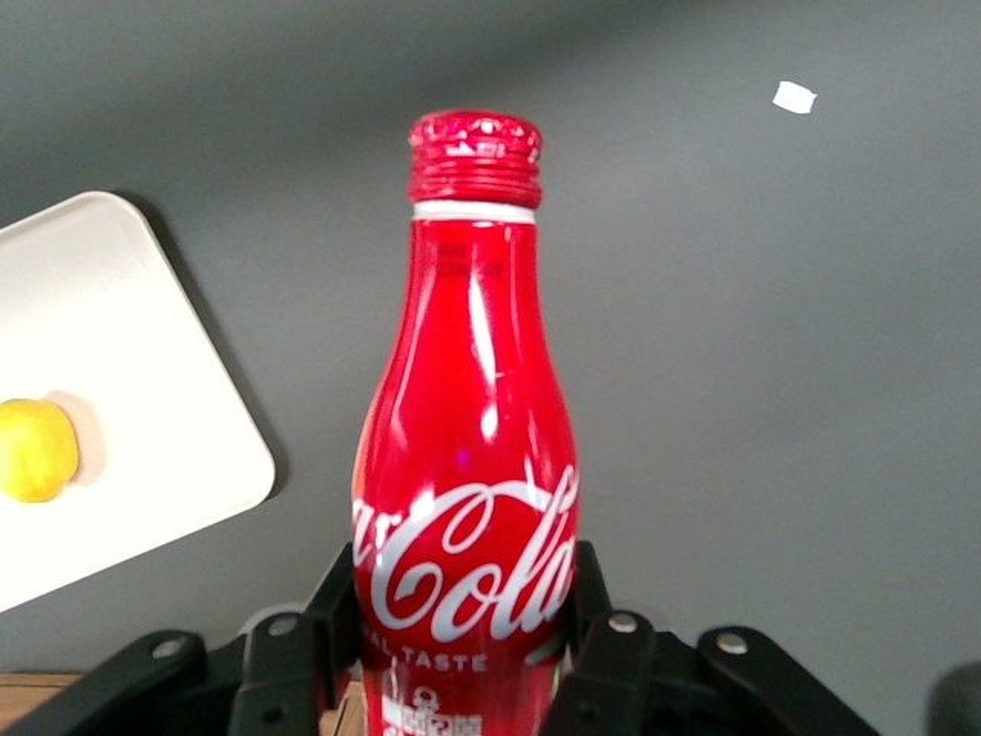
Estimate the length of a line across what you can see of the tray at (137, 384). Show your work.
True size ≈ 27.2 cm
Edge pixels: (12, 226), (148, 550)
Size in pixels = √((148 - 12)² + (550 - 226)²) = 351 px
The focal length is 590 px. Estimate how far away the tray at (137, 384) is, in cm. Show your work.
Distance from the camera = focal length × true size / size in pixels = 590 × 27.2 / 351 = 45.7 cm
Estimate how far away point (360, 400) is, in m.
0.471
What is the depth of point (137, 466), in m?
0.474
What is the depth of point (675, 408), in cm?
48.3
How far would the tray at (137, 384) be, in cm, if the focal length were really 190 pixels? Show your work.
Distance from the camera = focal length × true size / size in pixels = 190 × 27.2 / 351 = 14.7 cm
